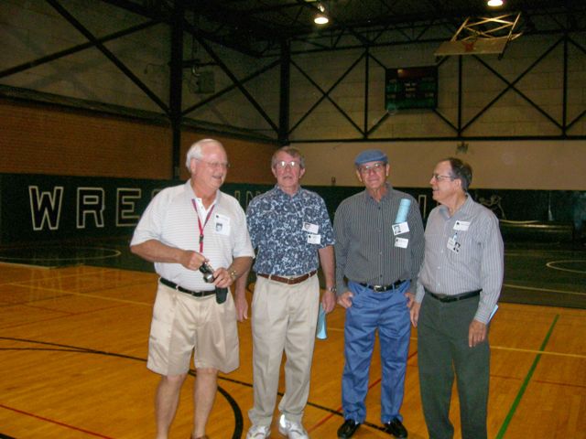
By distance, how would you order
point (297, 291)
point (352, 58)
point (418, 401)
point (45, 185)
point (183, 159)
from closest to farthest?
point (297, 291) → point (418, 401) → point (45, 185) → point (183, 159) → point (352, 58)

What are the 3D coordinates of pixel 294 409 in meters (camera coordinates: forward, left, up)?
(3.44, -0.01, -1.10)

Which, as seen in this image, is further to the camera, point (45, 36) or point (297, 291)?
point (45, 36)

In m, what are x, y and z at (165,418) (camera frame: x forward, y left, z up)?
(3.07, 0.66, -1.03)

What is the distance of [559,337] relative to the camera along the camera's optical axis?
6.15 m

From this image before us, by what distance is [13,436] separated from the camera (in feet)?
11.3

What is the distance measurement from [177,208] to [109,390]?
192 centimetres

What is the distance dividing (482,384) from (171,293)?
165 centimetres

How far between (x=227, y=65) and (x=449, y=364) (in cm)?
1791

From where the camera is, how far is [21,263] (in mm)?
10273

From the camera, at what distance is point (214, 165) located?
10.2ft

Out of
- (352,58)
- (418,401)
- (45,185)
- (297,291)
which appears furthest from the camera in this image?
(352,58)

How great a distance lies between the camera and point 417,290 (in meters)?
3.40

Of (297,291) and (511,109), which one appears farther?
(511,109)

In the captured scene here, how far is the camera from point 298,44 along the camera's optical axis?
2100 centimetres

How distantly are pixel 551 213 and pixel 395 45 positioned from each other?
24.0 feet

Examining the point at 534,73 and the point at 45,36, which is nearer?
the point at 45,36

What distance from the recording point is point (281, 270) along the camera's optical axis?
342 centimetres

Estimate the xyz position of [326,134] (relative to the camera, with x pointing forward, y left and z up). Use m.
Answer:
(20.67, -1.16, 2.95)

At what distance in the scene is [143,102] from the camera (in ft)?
53.7

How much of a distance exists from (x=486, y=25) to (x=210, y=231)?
17.1 metres

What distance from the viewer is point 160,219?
3068 millimetres

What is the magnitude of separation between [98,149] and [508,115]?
12000 mm
